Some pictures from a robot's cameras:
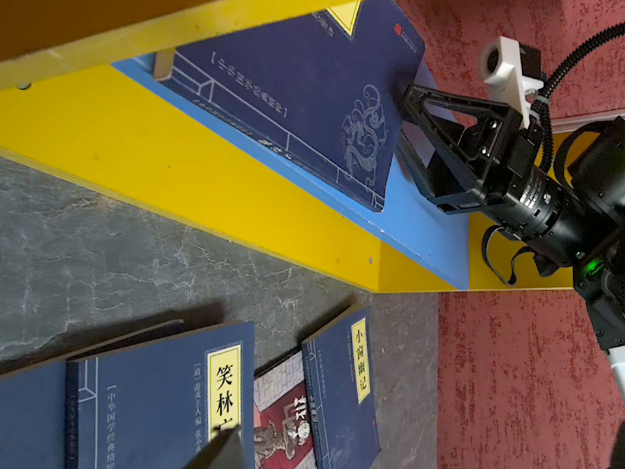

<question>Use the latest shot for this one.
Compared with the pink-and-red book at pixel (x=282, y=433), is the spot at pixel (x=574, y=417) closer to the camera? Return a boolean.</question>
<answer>False</answer>
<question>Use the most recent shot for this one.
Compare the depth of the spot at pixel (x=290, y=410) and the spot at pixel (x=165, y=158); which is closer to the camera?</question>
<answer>The spot at pixel (x=165, y=158)</answer>
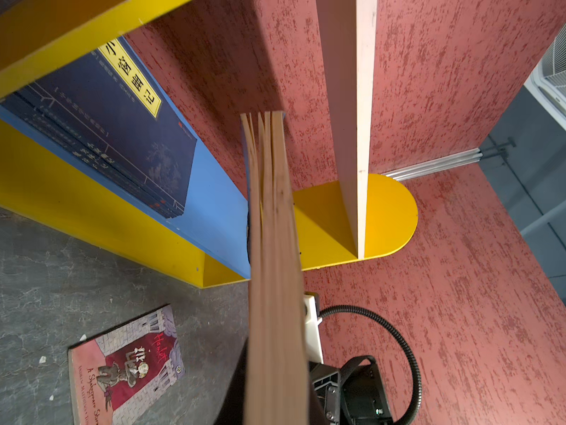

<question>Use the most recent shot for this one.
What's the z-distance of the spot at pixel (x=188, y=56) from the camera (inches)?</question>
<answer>About 19.9in</answer>
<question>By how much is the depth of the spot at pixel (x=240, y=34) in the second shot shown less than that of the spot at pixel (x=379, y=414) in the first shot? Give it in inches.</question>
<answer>6.2in</answer>
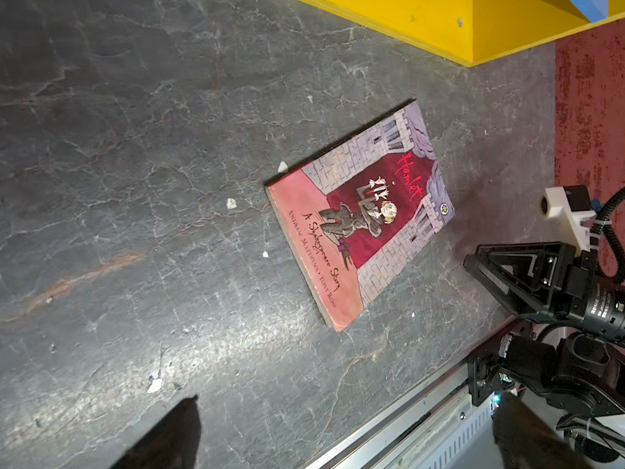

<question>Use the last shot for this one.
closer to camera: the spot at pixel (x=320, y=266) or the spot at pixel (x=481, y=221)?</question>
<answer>The spot at pixel (x=320, y=266)</answer>
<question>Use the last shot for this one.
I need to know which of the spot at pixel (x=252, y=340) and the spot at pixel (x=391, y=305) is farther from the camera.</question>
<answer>The spot at pixel (x=391, y=305)</answer>
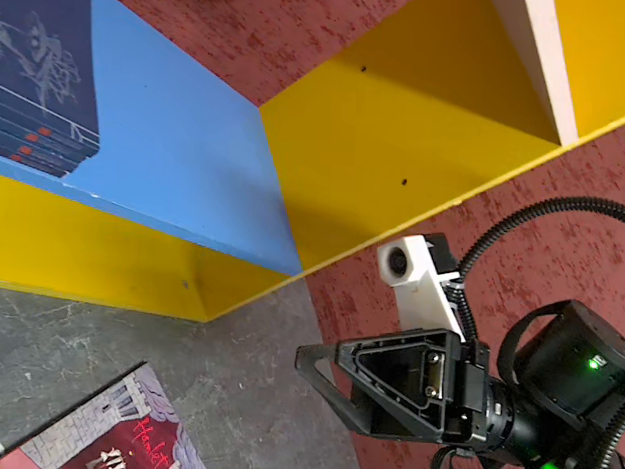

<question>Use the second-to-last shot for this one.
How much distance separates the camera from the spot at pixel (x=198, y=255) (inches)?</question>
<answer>About 9.0in</answer>
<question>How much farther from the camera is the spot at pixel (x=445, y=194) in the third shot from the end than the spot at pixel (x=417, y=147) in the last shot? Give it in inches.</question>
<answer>15.6in</answer>
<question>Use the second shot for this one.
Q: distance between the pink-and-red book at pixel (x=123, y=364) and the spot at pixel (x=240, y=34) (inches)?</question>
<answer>About 23.5in</answer>
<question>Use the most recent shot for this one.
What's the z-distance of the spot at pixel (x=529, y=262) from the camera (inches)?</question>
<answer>About 33.7in</answer>
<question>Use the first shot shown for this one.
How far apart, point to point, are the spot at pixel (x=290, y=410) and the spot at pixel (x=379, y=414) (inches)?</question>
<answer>About 9.0in</answer>
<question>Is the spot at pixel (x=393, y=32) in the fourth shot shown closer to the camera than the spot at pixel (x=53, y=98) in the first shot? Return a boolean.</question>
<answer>False</answer>
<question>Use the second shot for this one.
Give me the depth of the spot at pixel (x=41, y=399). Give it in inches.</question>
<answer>About 10.2in</answer>
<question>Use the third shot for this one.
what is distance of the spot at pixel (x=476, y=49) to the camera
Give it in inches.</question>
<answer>About 14.9in</answer>
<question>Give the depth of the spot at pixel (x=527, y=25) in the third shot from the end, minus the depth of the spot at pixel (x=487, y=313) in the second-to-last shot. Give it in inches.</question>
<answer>3.3in</answer>
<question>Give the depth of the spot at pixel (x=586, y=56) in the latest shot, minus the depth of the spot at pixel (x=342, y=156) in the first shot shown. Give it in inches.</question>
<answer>8.7in</answer>
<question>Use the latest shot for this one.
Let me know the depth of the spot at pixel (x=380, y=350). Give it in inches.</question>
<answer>About 14.0in</answer>
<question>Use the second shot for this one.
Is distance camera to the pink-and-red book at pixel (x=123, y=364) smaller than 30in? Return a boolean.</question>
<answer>True</answer>
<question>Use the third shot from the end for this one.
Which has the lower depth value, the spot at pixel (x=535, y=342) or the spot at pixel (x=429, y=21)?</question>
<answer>The spot at pixel (x=429, y=21)</answer>
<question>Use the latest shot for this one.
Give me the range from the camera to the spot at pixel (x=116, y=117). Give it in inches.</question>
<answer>About 15.1in</answer>
